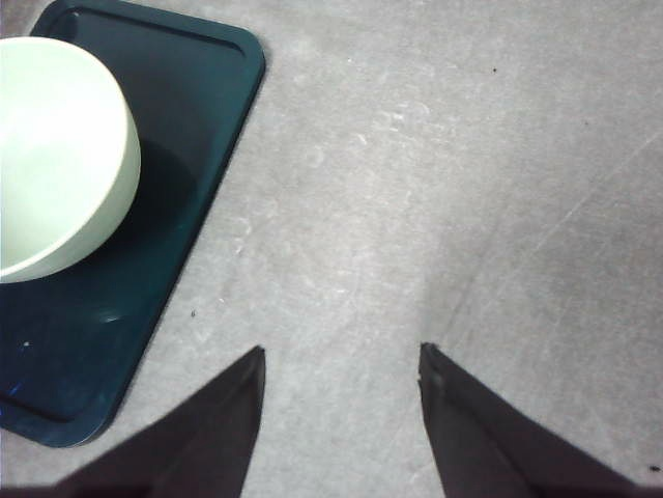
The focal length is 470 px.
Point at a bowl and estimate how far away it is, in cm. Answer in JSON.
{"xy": [69, 149], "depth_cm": 28.5}
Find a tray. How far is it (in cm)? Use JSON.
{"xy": [77, 326], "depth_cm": 26.0}
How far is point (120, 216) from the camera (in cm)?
24.5
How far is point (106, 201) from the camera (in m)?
0.224
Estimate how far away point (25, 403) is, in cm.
24.9
